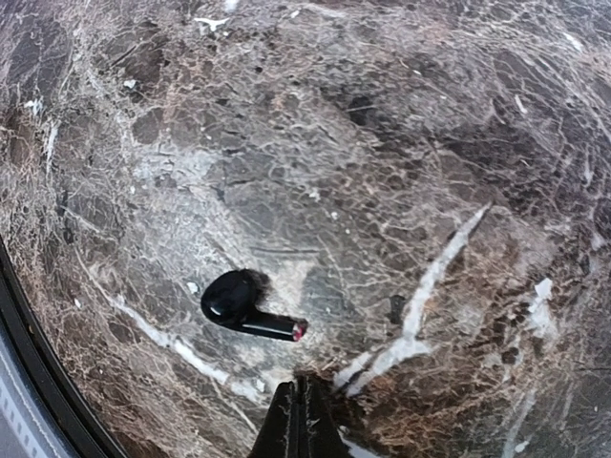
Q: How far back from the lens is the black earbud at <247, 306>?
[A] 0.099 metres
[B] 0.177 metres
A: A
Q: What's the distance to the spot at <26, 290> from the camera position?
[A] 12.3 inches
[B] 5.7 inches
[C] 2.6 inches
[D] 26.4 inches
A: B
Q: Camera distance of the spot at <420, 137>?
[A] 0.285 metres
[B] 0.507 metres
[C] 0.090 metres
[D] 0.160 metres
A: C
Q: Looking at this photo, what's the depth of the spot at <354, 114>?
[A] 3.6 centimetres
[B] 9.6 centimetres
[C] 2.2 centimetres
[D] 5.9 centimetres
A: B
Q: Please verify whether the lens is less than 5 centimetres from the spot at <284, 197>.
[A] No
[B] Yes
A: A
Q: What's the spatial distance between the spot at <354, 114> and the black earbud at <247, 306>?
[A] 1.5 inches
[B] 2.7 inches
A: B
